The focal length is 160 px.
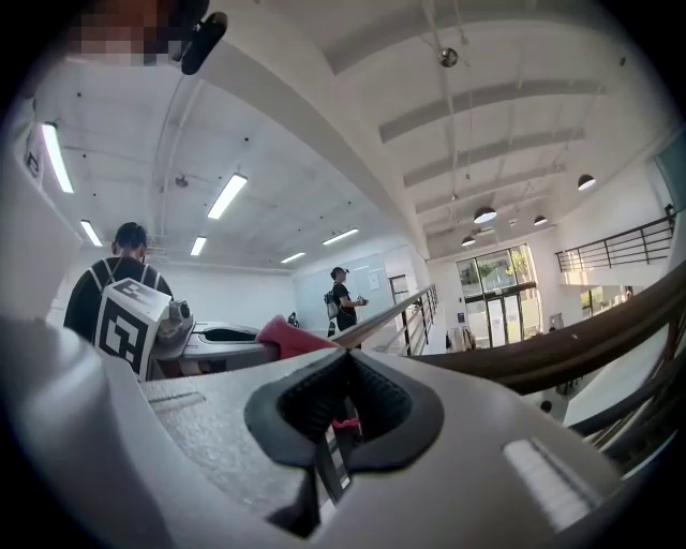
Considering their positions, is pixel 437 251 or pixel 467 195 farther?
pixel 437 251

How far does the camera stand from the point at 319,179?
2.746 m

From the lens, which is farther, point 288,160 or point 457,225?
point 457,225

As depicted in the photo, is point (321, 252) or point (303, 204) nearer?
point (303, 204)

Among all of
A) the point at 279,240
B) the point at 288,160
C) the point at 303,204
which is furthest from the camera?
the point at 279,240

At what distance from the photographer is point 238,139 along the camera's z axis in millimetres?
1558

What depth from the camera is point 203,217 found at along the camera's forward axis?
2719mm

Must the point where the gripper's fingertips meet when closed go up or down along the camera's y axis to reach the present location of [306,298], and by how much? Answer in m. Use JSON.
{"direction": "down", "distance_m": 0.890}

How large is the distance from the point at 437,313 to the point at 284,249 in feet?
17.081

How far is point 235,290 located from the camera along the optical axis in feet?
14.737

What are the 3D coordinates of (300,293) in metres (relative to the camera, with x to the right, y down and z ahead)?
(-1.766, 0.773, 5.734)

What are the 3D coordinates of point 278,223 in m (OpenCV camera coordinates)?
(-1.788, -1.221, 3.800)

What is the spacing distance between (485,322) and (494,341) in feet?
2.861

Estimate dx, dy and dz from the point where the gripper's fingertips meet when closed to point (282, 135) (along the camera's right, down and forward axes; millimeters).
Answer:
(-902, -1911, 1623)

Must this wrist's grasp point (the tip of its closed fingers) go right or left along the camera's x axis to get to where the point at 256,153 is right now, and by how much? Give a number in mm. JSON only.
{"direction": "left", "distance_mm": 1353}

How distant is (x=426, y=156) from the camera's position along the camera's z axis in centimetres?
247.8

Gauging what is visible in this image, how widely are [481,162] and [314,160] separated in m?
3.325

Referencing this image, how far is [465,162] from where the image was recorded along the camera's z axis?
2.483m

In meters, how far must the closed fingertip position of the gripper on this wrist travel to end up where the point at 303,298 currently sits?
5.829

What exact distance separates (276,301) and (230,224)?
307.1 centimetres

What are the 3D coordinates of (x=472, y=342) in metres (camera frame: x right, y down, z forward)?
(4.546, 2.614, 4.880)

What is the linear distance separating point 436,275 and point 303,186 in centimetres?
542.2

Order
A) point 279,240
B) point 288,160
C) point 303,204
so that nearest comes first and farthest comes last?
point 288,160, point 303,204, point 279,240

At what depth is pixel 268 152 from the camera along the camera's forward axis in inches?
76.16

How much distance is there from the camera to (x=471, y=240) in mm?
4208

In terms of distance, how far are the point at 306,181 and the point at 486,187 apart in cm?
426.6

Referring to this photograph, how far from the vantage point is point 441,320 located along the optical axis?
146.36 inches
